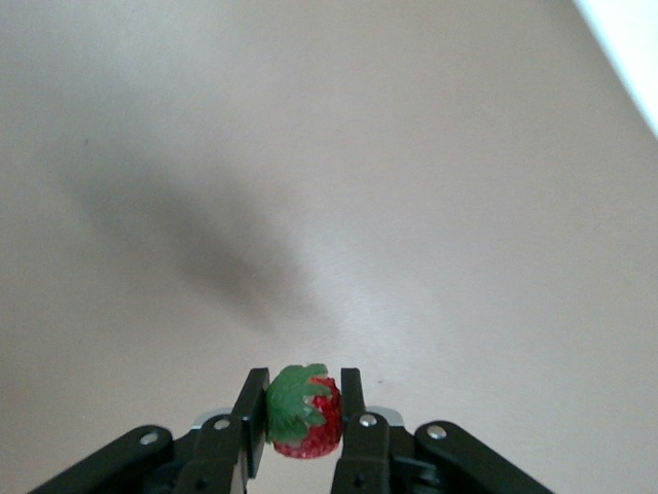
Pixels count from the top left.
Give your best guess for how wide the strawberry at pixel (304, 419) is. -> 2.5 centimetres
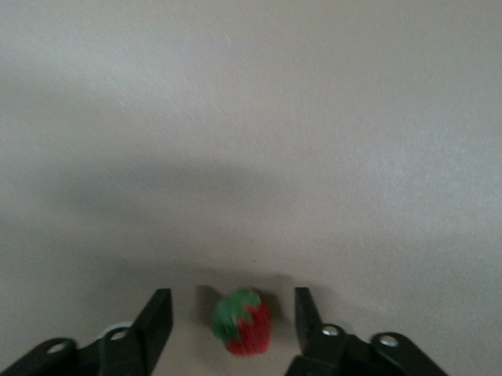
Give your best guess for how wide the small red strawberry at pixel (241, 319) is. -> 2.9 centimetres
